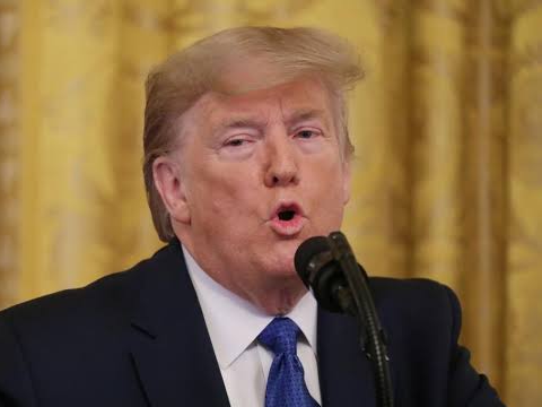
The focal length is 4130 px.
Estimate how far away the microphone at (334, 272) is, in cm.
363.0
